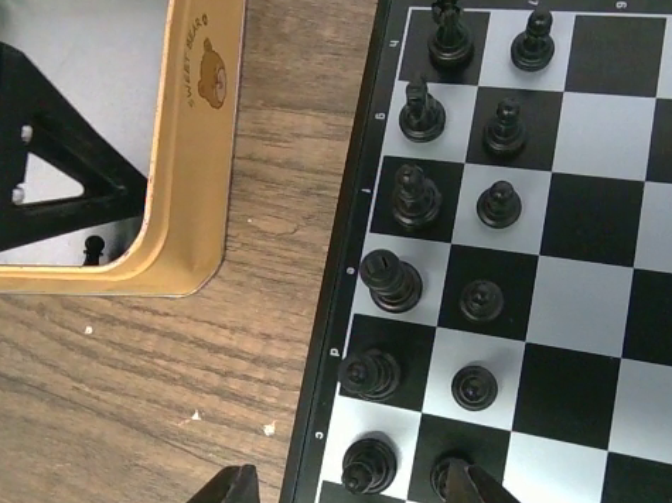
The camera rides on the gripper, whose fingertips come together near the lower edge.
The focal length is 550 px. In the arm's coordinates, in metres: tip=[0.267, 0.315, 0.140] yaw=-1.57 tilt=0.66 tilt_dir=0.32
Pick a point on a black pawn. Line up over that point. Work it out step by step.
Black pawn: at (532, 47)
Spot straight below the gripper: (421, 450)
Gap right in the picture: about 0.046 m
Gap up in the picture: about 0.146 m
Picture right, in the arm's axes = (cos(yaw), sin(yaw)) = (cos(-1.57), sin(-1.57)) = (0.001, -1.000)
Picture up, in the arm's axes = (-sin(yaw), cos(yaw)) = (1.000, 0.001)
Move = gap right * picture right + gap up * picture up = 0.046 * (0.001, -1.000) + 0.146 * (1.000, 0.001) = (0.146, -0.046) m
Goal = tip + move = (0.267, 0.315) + (0.146, -0.046) = (0.413, 0.269) m
Distance to move = sqrt(0.146^2 + (-0.046)^2) = 0.153 m
Lined up to begin with (within 0.02 m)? 0.153 >= 0.02, so no
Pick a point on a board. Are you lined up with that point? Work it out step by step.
Board: at (638, 351)
Spot straight below the gripper: (421, 450)
Gap right in the picture: about 0.075 m
Gap up in the picture: about 0.034 m
Picture right, in the arm's axes = (cos(yaw), sin(yaw)) = (cos(-1.57), sin(-1.57)) = (0.001, -1.000)
Picture up, in the arm's axes = (-sin(yaw), cos(yaw)) = (1.000, 0.001)
Move = gap right * picture right + gap up * picture up = 0.075 * (0.001, -1.000) + 0.034 * (1.000, 0.001) = (0.034, -0.075) m
Goal = tip + move = (0.267, 0.315) + (0.034, -0.075) = (0.301, 0.240) m
Distance to move = sqrt(0.034^2 + (-0.075)^2) = 0.082 m
Lined up (within 0.02 m)? 0.082 >= 0.02, so no
